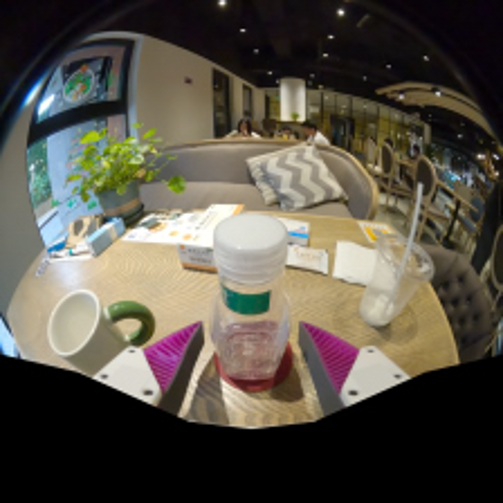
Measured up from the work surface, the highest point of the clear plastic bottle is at 16.7 cm.
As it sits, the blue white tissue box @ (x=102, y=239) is 4.2 cm tall.
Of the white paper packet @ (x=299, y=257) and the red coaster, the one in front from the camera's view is the red coaster.
